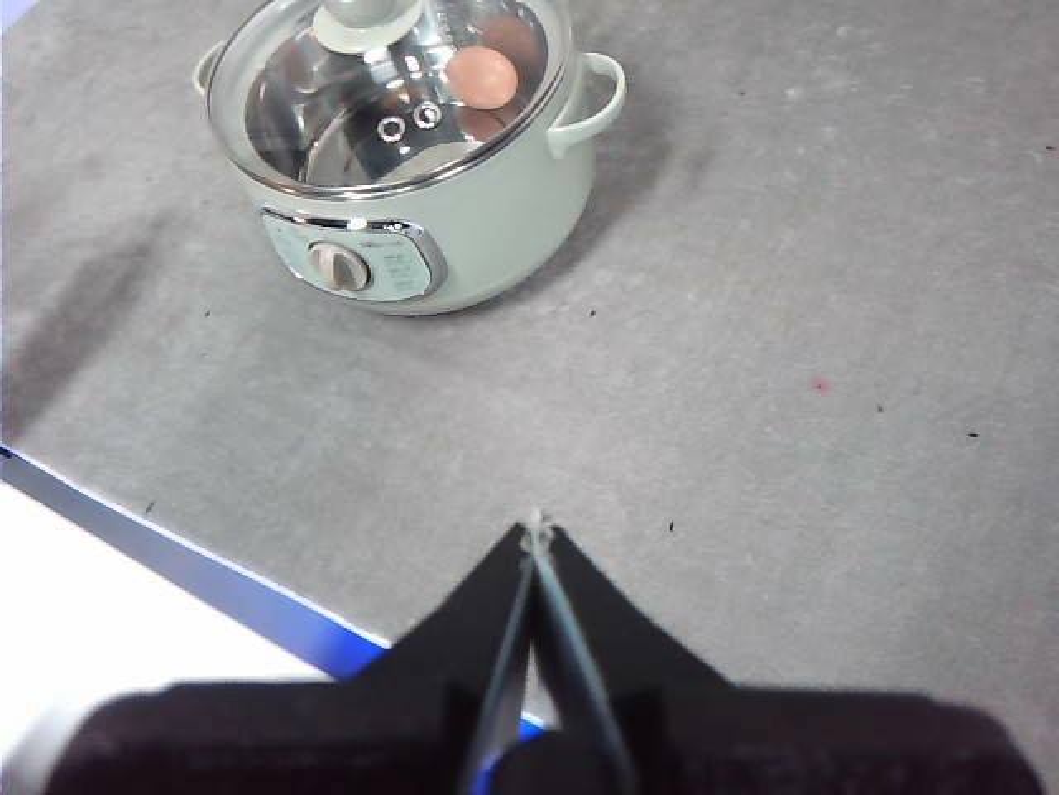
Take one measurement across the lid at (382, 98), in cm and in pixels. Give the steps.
Actual span ≈ 22.1 cm
Opposite edges: (209, 98), (546, 98)
Span in the image = 546 - 209 = 337 px
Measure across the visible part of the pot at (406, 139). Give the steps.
Actual span ≈ 22.9 cm
Opposite edges: (227, 157), (593, 157)
Span in the image = 593 - 227 = 366 px
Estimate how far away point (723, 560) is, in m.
0.427
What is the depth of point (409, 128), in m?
0.565
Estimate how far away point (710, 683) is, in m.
0.082
